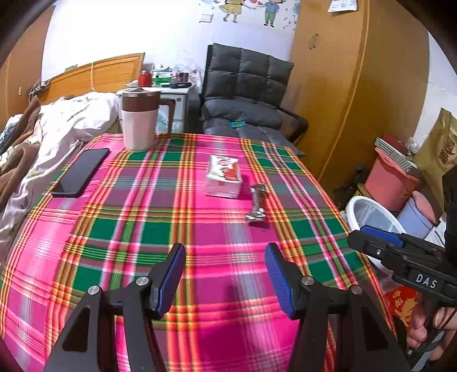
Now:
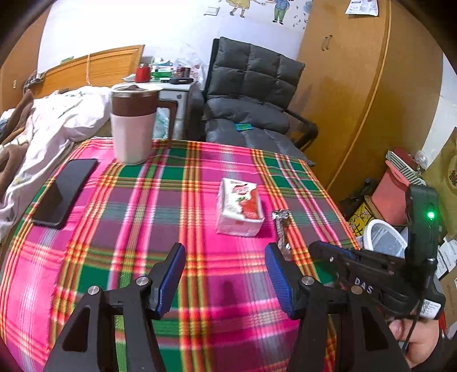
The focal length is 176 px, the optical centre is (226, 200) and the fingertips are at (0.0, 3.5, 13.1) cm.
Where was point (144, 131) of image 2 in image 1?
[149, 125]
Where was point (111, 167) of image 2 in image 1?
[121, 153]
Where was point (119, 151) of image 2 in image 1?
[128, 141]
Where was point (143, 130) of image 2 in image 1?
[148, 125]
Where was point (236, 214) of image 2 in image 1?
[219, 177]
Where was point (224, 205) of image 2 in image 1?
[210, 171]
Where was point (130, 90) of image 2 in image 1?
[136, 91]
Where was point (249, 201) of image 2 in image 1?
[230, 170]
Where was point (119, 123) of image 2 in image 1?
[128, 117]
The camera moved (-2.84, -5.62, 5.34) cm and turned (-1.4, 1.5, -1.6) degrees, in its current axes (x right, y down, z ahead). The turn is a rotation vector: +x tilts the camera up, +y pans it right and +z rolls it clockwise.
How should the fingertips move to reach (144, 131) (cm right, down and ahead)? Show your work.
Match in image 1: (149, 125)
Lens distortion: too large to triangulate
Estimated depth: about 25.1 cm
Right of the camera: about -13.6 cm
Down from the camera: about -11.3 cm
Offset = (right, down, depth) - fingertips = (-13.6, -11.3, 25.1) - (0.0, 3.5, 13.1) = (-13.6, -14.8, 12.0) cm
Between the fingers? no
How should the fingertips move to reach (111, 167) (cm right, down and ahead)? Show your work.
Match in image 1: (121, 153)
Lens distortion: too large to triangulate
Estimated depth: about 26.2 cm
Right of the camera: about -20.7 cm
Down from the camera: about -5.9 cm
Offset = (right, down, depth) - fingertips = (-20.7, -5.9, 26.2) - (0.0, 3.5, 13.1) = (-20.7, -9.4, 13.1) cm
Between the fingers? no
